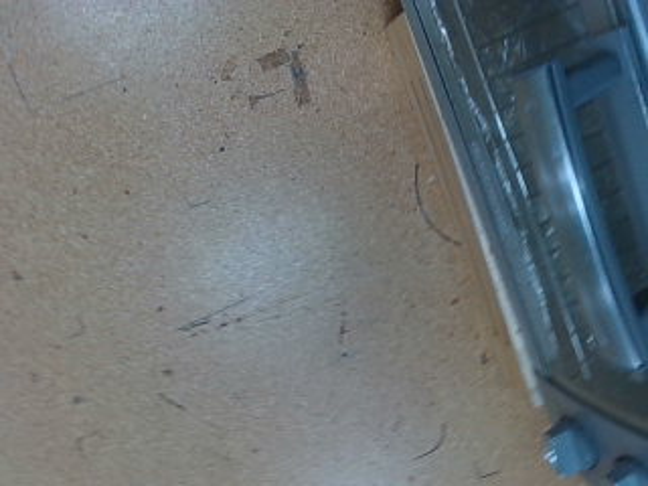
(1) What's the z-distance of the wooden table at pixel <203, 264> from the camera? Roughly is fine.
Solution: ~489 mm
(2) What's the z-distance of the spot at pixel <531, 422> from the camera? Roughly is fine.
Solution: ~548 mm
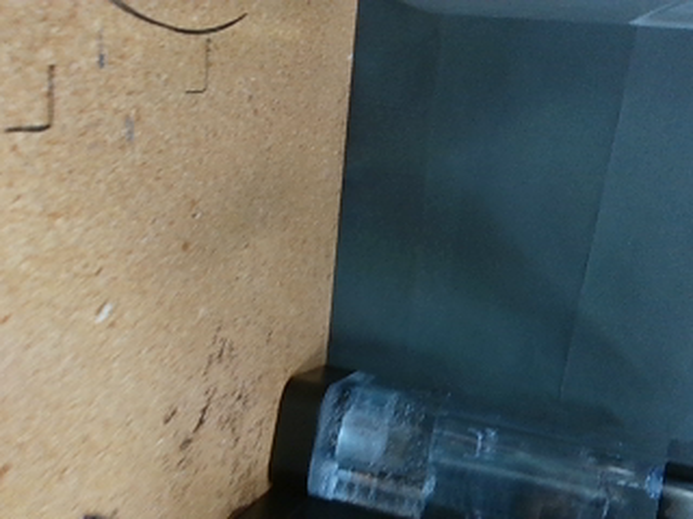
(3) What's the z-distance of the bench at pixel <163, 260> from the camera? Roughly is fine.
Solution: ~284 mm
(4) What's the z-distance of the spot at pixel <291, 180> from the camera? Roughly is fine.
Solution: ~416 mm
